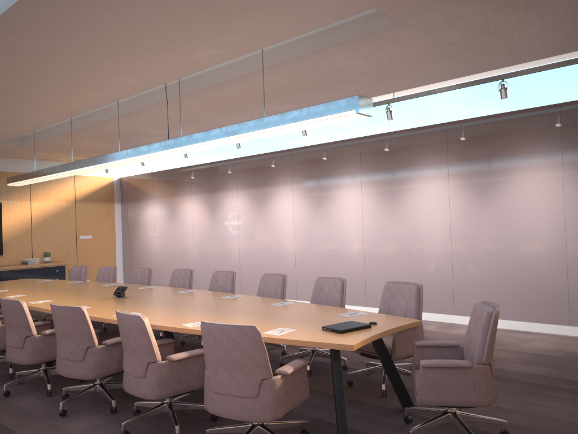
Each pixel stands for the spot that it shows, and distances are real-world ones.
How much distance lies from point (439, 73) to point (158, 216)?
8.93m

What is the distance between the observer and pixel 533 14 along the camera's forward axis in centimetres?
379

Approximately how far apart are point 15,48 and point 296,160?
5.97 metres

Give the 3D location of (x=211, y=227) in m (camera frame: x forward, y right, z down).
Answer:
(11.22, -1.73, 0.23)

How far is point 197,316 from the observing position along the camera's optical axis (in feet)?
15.4

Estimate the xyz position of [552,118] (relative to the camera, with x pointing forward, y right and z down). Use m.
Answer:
(6.63, 3.49, -1.30)

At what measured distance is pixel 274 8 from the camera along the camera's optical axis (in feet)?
11.5

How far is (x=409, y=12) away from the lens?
3.66 m

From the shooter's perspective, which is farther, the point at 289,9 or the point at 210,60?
the point at 210,60

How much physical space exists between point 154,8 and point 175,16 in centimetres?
18

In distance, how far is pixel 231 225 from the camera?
10.8 m

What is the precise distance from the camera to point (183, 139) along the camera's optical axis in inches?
204

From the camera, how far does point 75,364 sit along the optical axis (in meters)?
4.29

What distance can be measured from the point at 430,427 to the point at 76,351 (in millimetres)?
2938

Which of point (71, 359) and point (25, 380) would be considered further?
point (25, 380)

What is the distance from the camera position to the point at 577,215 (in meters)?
6.45

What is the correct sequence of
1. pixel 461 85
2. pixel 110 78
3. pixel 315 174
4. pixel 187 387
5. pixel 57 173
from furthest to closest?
pixel 315 174
pixel 57 173
pixel 461 85
pixel 110 78
pixel 187 387

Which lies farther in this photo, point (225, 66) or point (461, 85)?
point (461, 85)

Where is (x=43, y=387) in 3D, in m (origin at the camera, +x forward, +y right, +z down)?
(5.13, -2.51, 1.75)

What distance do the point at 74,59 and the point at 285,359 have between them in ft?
12.7

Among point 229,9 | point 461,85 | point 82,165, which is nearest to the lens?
point 229,9

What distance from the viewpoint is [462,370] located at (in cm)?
333

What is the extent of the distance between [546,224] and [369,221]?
275 cm
